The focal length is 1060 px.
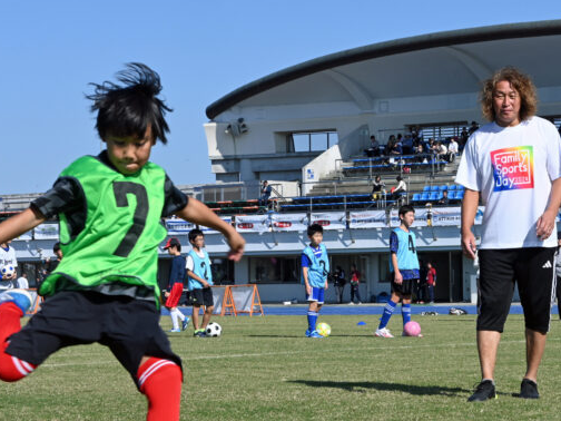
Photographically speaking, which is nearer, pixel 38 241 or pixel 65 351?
pixel 65 351

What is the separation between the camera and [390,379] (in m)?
9.25

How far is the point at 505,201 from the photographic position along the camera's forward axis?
749 cm

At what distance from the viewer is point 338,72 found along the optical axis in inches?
2324

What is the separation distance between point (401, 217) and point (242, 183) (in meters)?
38.9

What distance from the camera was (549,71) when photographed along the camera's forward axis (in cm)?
5414

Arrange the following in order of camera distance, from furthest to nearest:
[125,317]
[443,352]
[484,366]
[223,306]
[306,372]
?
[223,306], [443,352], [306,372], [484,366], [125,317]

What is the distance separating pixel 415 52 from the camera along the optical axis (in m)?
56.1

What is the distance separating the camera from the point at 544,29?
5193 centimetres

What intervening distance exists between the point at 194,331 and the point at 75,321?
56.5 ft

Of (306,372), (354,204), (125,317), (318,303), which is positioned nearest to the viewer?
(125,317)

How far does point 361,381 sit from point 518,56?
4802cm

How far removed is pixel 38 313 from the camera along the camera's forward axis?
449 cm

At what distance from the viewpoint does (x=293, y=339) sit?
57.6 ft

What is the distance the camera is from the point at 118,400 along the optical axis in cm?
779

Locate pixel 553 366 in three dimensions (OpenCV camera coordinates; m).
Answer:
(2.66, 1.53, 10.19)

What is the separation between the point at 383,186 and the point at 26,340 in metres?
44.9

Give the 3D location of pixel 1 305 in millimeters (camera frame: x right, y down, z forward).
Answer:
(-1220, 419, 4739)

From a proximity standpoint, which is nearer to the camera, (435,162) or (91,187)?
(91,187)

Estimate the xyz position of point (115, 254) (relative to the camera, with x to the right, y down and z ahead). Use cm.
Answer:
(-68, 18, 441)

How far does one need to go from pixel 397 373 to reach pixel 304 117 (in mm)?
52182

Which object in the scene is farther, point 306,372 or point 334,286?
point 334,286

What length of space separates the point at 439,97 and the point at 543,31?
23.9 feet
